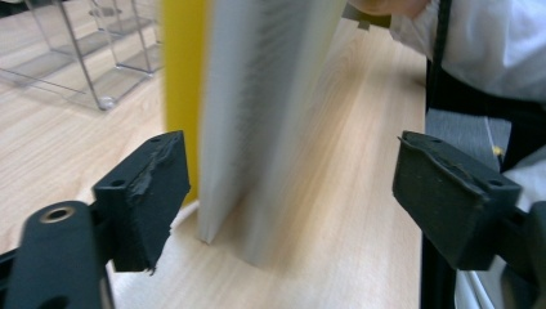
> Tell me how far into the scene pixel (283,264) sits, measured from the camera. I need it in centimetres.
18 cm
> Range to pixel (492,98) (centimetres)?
40 cm
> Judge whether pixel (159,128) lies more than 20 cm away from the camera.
yes
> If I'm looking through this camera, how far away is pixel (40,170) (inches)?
9 in
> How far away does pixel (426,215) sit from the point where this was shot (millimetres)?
82 mm
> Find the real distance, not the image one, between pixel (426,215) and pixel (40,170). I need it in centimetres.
27 cm
